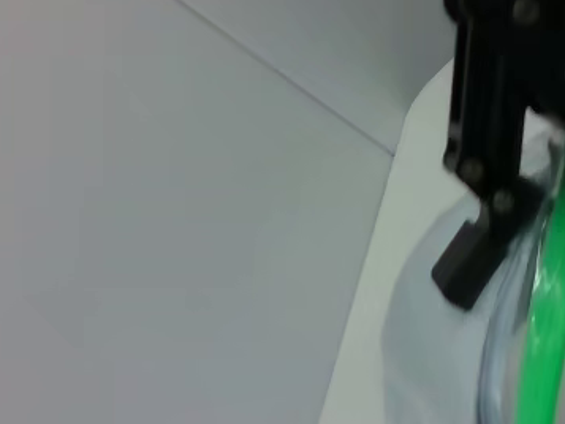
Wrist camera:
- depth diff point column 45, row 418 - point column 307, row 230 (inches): -7
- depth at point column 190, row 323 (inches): 20
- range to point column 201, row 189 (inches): 22
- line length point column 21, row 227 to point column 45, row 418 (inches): 4
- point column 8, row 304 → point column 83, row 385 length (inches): 2
